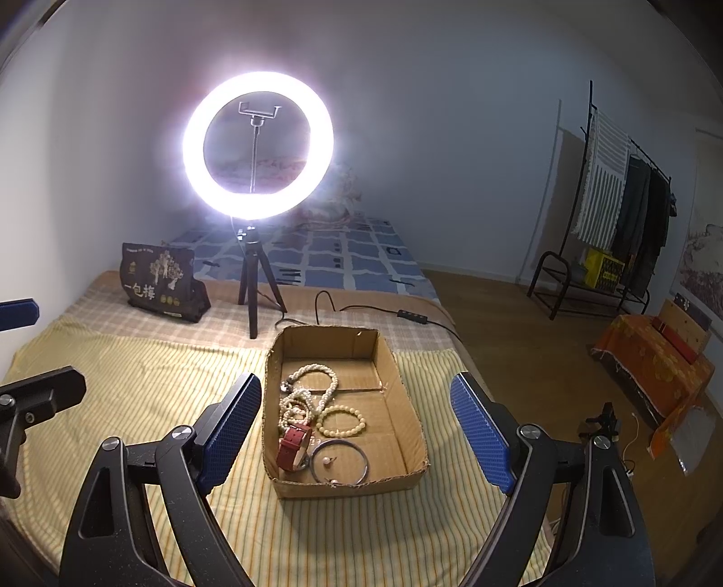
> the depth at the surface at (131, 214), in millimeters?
The surface at (131, 214) appears at a camera distance of 670 millimeters.
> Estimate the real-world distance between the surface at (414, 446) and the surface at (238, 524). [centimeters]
The surface at (414, 446) and the surface at (238, 524) sit about 22.3 centimeters from each other.
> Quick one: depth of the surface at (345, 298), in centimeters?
Along the camera's viewing axis, the surface at (345, 298) is 67.9 centimeters out.
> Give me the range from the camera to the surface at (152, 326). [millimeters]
From the viewpoint of this photo, the surface at (152, 326) is 459 millimeters away.
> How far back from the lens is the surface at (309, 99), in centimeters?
The z-distance from the camera to the surface at (309, 99) is 35.5 centimeters.
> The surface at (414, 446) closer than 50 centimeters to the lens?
yes
